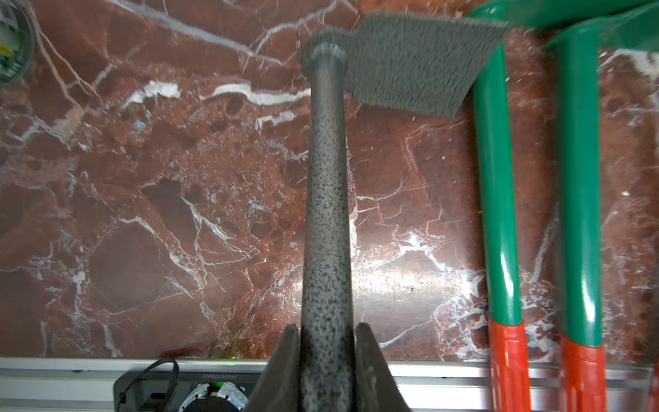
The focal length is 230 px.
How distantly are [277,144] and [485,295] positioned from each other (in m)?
0.227

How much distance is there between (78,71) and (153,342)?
9.54 inches

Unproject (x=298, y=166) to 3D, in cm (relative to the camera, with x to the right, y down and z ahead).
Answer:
(-2.6, -3.2, 20.6)

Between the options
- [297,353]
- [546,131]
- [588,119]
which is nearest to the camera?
[297,353]

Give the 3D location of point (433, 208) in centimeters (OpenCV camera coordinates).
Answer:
(9.4, 0.3, 20.6)

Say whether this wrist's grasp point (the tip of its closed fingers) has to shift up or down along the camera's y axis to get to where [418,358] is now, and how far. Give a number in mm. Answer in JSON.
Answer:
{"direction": "down", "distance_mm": 84}

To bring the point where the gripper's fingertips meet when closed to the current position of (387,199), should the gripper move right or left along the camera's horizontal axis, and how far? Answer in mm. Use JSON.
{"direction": "right", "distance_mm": 53}

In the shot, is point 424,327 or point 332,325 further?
point 424,327

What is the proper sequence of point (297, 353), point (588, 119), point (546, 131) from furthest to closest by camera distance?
point (546, 131)
point (588, 119)
point (297, 353)

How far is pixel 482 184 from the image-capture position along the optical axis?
189mm

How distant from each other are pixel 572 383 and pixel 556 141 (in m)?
0.190

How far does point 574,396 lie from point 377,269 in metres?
0.185

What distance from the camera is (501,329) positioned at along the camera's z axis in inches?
7.58

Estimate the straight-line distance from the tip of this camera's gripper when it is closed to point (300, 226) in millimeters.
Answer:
122

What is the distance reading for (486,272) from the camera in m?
0.198

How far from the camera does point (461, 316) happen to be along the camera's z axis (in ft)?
0.697

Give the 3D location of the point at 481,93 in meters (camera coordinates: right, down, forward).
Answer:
(0.119, -0.081, 0.179)

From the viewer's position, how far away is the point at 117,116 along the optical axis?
208 mm

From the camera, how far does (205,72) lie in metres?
0.203

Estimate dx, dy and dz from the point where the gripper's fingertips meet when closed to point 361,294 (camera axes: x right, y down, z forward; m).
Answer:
(0.031, 0.026, 0.117)

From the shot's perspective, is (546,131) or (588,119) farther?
(546,131)

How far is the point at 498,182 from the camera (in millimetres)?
182

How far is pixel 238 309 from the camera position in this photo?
0.711 ft

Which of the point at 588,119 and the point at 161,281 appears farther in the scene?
the point at 161,281

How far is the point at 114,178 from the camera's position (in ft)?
0.694

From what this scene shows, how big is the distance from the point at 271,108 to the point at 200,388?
0.802 ft

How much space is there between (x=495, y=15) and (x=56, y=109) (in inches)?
14.75
